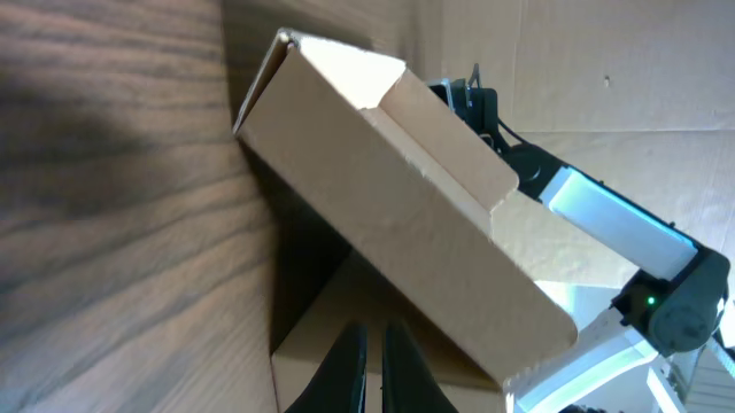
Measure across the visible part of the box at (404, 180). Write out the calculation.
Real size ≈ 13.6 cm
Edges: (270, 50), (572, 342)
Size in the image = √((572 − 270)² + (342 − 50)²) = 420 px
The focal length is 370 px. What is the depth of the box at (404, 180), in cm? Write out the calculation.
Distance from the camera = focal length × real size / size in the image = 370 × 13.6 / 420 = 12.0 cm
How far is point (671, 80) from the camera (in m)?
0.78
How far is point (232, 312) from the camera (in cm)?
14.3
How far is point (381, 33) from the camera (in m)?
0.36
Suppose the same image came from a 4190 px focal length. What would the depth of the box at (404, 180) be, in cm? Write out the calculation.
Distance from the camera = focal length × real size / size in the image = 4190 × 13.6 / 420 = 135.7 cm
